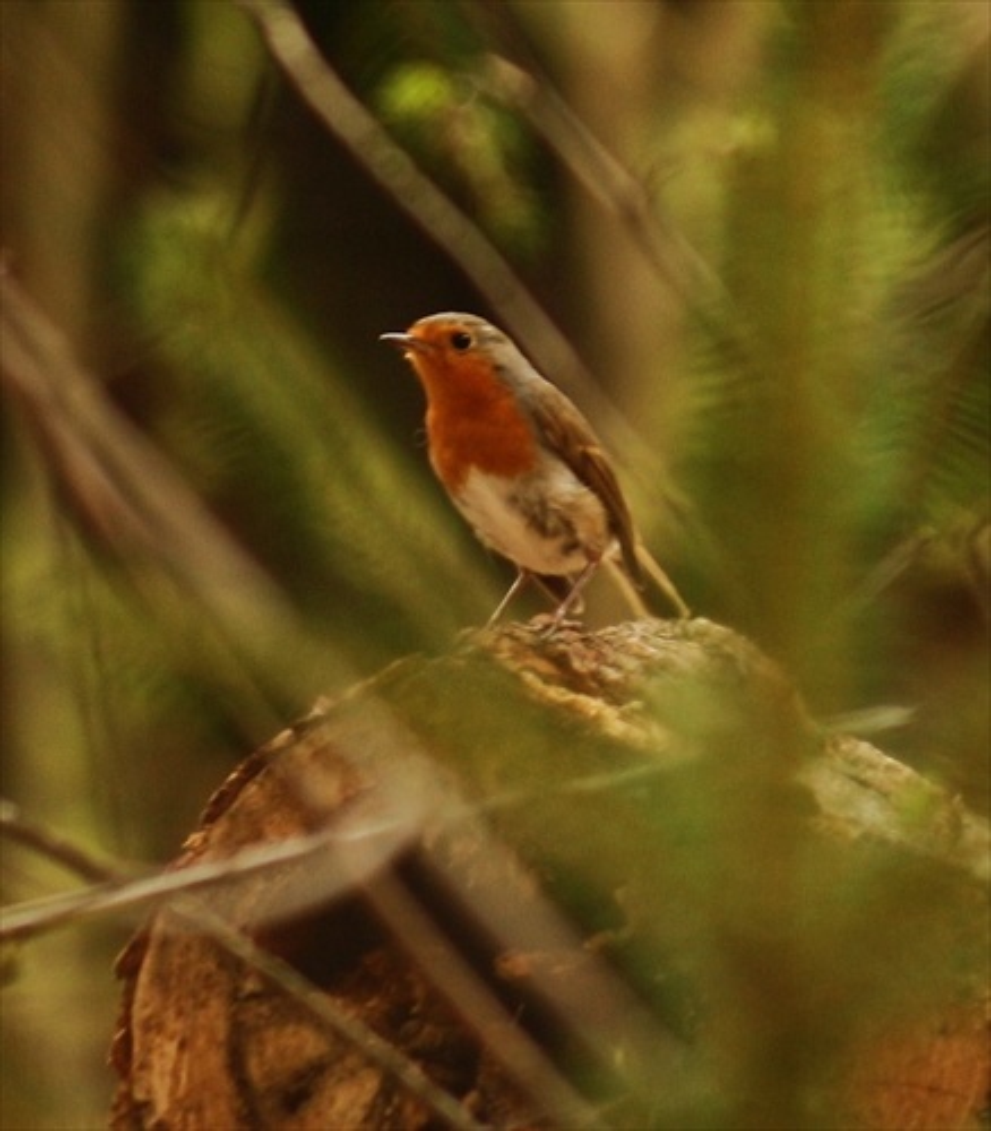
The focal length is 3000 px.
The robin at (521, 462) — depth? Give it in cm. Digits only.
98.5
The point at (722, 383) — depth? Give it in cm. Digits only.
59.4
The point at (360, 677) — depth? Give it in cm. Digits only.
70.6
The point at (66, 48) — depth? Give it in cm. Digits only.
126.8
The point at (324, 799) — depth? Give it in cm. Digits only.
84.9
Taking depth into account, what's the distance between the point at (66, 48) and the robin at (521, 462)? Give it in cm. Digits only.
38.7
